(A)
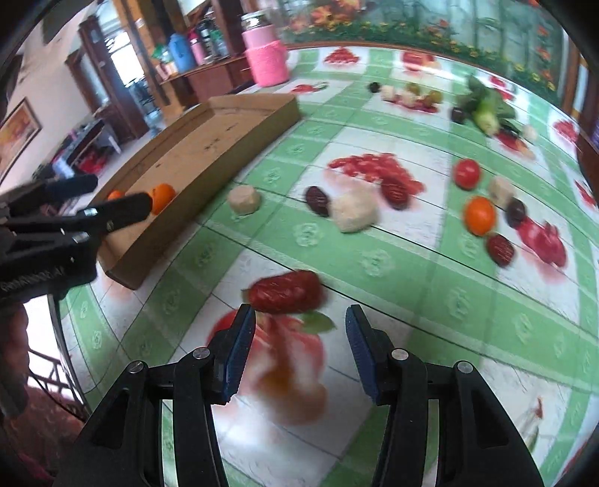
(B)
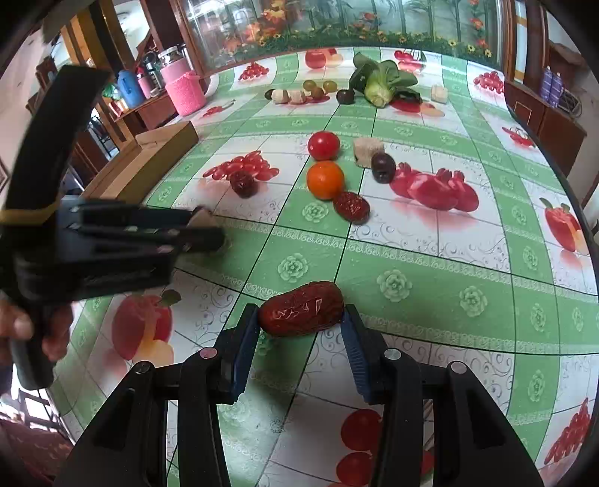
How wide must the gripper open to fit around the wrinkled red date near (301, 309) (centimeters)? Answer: 2.4
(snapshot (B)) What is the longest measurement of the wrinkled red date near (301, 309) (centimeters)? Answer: 4.4
